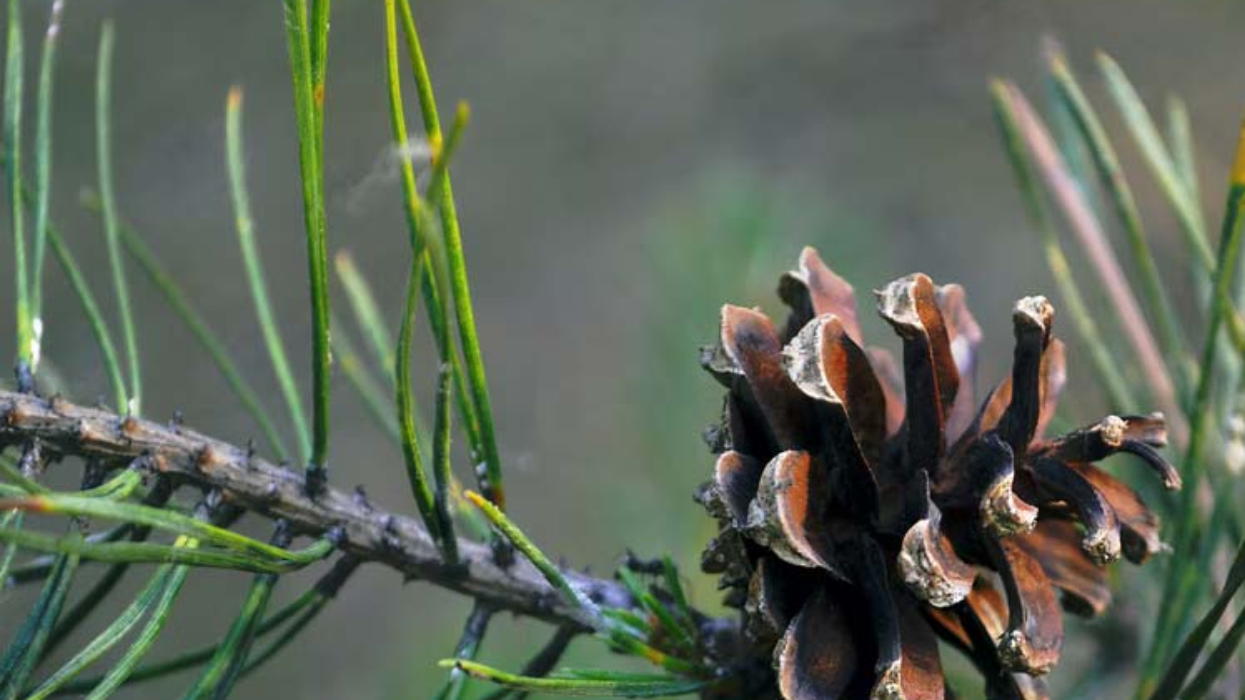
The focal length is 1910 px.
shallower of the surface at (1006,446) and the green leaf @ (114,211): surface at (1006,446)
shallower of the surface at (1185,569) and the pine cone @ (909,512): pine cone @ (909,512)
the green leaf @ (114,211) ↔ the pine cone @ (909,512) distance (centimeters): 8.5
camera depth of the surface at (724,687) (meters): 0.163
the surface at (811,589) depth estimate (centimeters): 15.6
